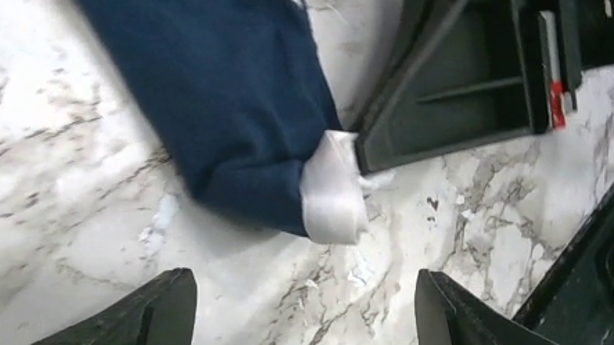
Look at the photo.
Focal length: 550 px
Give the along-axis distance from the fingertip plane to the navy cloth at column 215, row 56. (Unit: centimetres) 8.3 centimetres.
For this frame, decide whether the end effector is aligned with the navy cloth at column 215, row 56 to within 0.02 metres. No.
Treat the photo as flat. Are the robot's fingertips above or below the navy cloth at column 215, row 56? Below.
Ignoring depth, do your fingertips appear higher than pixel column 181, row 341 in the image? Yes.
